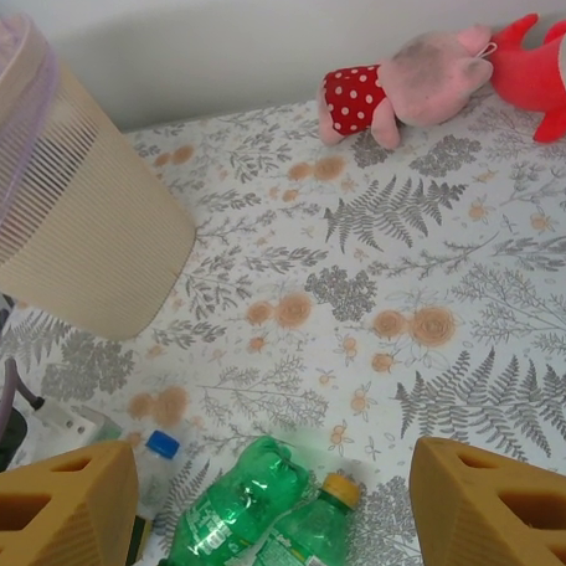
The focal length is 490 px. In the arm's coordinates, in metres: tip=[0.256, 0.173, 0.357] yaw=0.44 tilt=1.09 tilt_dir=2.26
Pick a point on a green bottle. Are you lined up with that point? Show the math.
Green bottle: pixel (242, 503)
Spot straight below the gripper: (480, 563)
Gap right in the image ≈ -0.167 m
Gap up in the image ≈ 0.045 m
Image right, in the arm's axes = (cos(yaw), sin(yaw)) = (cos(0.44), sin(0.44)) = (0.905, 0.426)
Image up, in the arm's axes = (-sin(yaw), cos(yaw)) = (-0.426, 0.905)
Move = gap right × image right + gap up × image up = -0.167 × (0.905, 0.426) + 0.045 × (-0.426, 0.905) = (-0.170, -0.030) m
New position = tip + move = (0.256, 0.173) + (-0.170, -0.030) = (0.086, 0.143) m
Length of the move = √((-0.170)² + (-0.030)²) = 0.173 m
Lined up (within 0.02 m)? 0.173 ≥ 0.02, so no
